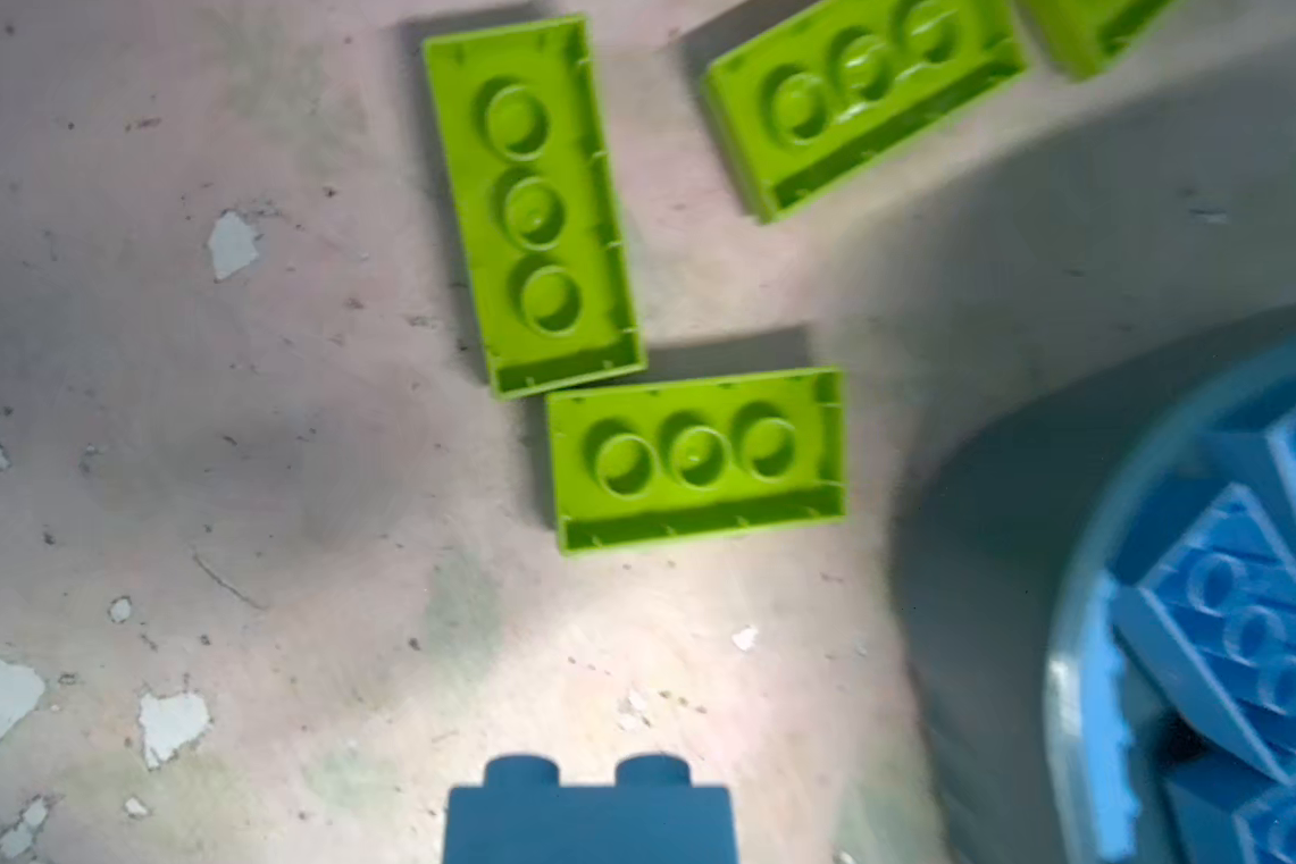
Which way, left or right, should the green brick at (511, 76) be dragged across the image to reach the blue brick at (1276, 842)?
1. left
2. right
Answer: 2
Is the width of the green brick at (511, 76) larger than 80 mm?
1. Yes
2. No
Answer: 2
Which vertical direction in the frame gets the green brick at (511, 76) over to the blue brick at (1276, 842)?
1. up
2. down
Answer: 2
